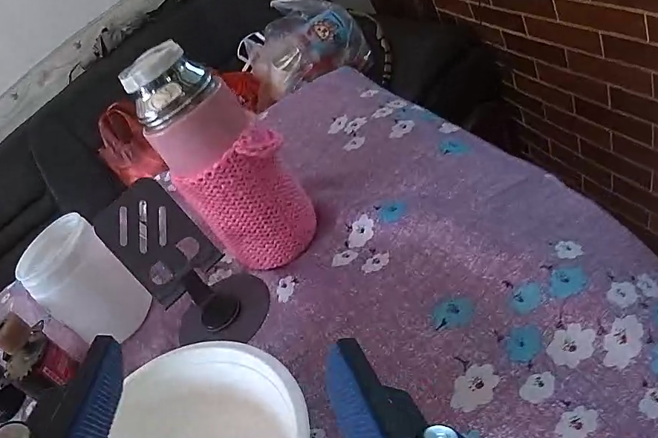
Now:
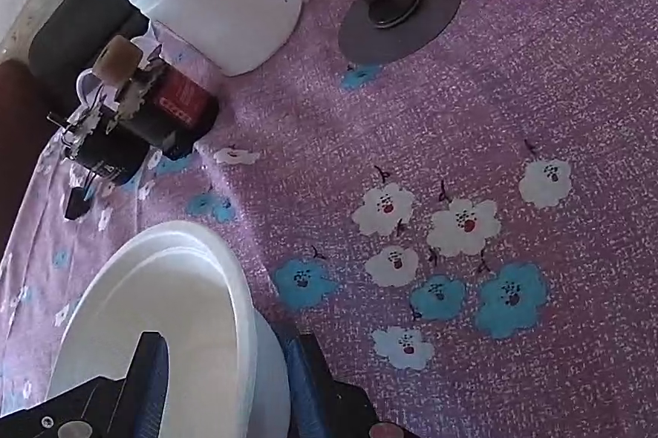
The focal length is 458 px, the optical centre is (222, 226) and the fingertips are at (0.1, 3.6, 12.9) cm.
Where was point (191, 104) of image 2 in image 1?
[66, 372]
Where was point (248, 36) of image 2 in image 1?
[110, 323]
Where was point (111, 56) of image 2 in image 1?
[8, 329]
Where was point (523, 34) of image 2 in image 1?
[303, 346]
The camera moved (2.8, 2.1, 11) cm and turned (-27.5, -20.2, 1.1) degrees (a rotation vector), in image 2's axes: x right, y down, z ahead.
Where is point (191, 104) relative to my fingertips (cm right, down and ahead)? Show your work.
In image 1: (66, 372)
Lens distortion: too large to triangulate
Depth ≈ 31.6 cm
Right of the camera ≈ -2.1 cm
Down from the camera ≈ -8.7 cm
Offset = (right, down, depth) − fingertips = (-2.1, -8.7, 31.6) − (0.1, 3.6, 12.9) = (-2.2, -12.3, 18.7) cm
Between the fingers? no
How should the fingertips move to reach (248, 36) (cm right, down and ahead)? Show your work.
In image 1: (110, 323)
Lens distortion: too large to triangulate
Depth ≈ 29.1 cm
Right of the camera ≈ 1.8 cm
Down from the camera ≈ -13.0 cm
Offset = (right, down, depth) − fingertips = (1.8, -13.0, 29.1) − (0.1, 3.6, 12.9) = (1.7, -16.6, 16.2) cm
Between the fingers? no
